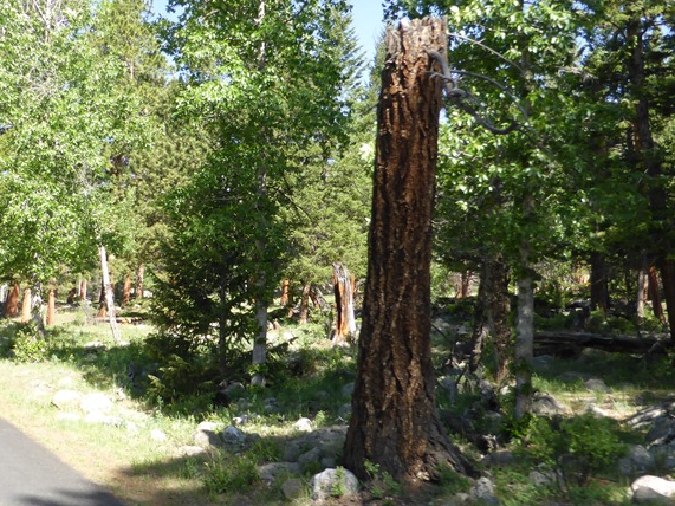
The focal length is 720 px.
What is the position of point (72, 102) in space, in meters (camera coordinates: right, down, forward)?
(-7.45, -4.24, 19.77)

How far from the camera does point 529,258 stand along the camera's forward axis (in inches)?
425

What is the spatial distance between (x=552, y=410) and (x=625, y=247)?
627 centimetres

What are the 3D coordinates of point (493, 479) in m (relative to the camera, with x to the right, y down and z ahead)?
(1.56, 2.29, 7.47)

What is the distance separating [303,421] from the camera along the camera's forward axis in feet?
37.3

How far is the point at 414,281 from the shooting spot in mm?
8154

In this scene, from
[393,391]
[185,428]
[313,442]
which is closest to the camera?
[393,391]

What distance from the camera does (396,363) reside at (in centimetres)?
801

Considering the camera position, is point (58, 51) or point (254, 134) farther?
point (58, 51)

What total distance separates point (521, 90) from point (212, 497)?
24.3ft

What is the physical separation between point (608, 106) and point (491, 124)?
6.40ft

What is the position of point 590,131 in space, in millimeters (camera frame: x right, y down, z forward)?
(3917, -1892, 11752)

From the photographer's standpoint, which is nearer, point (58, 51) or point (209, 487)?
point (209, 487)

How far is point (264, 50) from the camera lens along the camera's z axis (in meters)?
15.6

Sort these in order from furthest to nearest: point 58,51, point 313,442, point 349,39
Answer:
point 349,39 → point 58,51 → point 313,442

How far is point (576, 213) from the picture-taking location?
1000cm

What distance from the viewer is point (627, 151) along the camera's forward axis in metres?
15.8

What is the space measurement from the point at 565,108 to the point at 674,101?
8.49 metres

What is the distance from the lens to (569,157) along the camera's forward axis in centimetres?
984

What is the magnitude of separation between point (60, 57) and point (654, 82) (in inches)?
618

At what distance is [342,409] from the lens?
12718mm

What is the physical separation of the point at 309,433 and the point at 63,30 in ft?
52.0

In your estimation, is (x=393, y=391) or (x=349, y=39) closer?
(x=393, y=391)
